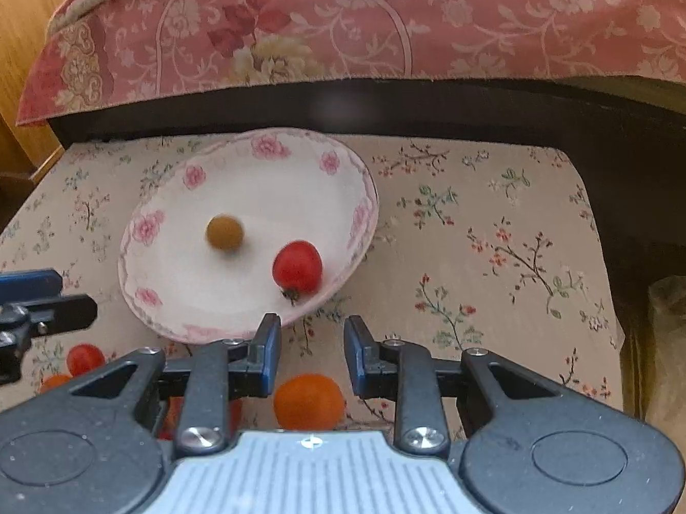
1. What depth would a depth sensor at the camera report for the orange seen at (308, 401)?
16.7 cm
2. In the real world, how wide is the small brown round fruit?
2.6 cm
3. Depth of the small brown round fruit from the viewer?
25.5 cm
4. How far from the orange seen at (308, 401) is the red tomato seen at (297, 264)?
7.6 cm
